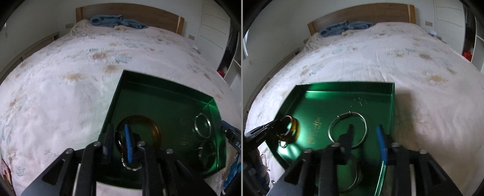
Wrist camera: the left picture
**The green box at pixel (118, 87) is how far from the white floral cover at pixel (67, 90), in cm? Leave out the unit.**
13.2

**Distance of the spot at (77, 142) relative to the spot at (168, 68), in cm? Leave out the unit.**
36.5

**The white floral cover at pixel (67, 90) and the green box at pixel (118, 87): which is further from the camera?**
white floral cover

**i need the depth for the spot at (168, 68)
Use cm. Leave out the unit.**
30.2

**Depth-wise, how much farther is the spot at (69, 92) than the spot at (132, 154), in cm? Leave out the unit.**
13.5

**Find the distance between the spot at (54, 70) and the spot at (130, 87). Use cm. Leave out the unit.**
28.6

